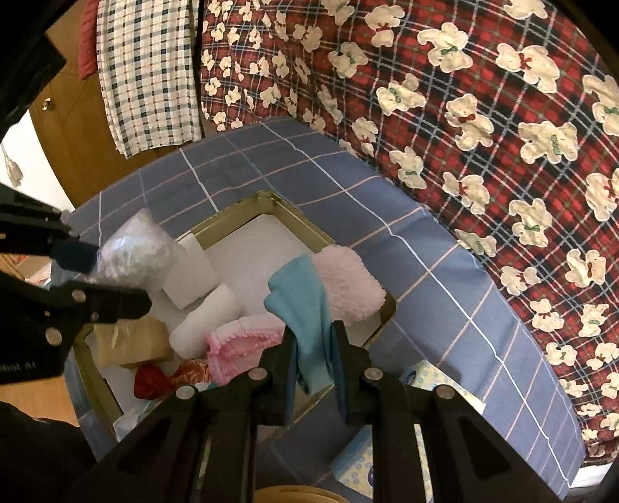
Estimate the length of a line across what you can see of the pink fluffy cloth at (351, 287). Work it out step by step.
Physical span ≈ 7.3 cm
Edge pixels: (333, 244), (365, 319)
Span in pixels = √((365 - 333)² + (319 - 244)²) = 82 px
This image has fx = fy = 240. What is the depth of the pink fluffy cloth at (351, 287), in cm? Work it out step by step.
Distance from the camera = focal length × physical span / span in pixels = 240 × 7.3 / 82 = 21.4 cm
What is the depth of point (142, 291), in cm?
10.3
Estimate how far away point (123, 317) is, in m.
0.095
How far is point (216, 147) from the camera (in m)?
0.384
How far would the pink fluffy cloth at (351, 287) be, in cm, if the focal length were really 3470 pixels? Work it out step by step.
Distance from the camera = focal length × physical span / span in pixels = 3470 × 7.3 / 82 = 308.9 cm
